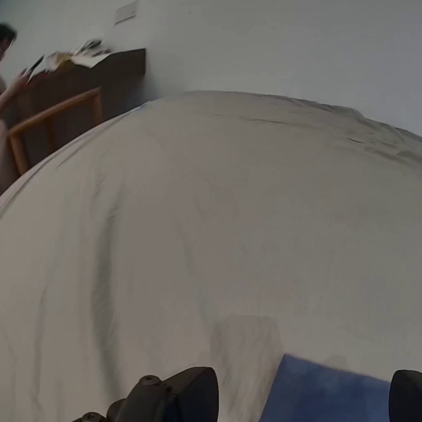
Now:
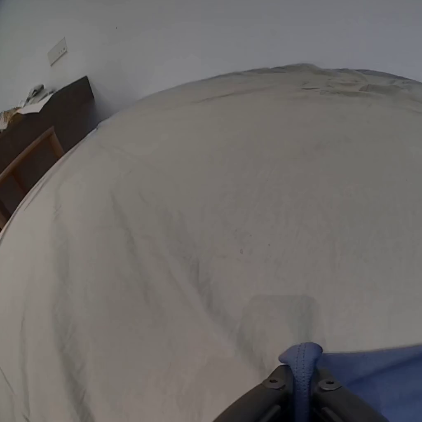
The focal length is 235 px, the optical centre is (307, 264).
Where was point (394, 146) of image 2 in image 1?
[421, 225]
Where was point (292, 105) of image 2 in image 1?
[340, 156]
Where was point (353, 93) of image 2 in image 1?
[392, 157]
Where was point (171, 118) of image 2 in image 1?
[224, 129]
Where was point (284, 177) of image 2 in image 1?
[333, 234]
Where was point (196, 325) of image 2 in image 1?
[256, 349]
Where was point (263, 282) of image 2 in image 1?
[314, 326]
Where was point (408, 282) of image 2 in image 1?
[417, 346]
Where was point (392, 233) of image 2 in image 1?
[411, 306]
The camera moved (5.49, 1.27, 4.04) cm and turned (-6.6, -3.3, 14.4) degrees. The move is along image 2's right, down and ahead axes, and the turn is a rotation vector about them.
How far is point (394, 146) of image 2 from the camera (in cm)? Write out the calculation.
Match in image 1: (421, 225)
Lens distortion: too large to triangulate
Depth ~ 26.6 cm
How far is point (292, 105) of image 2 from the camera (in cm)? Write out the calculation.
Match in image 1: (340, 156)
Lens distortion: too large to triangulate
Depth ~ 36.4 cm
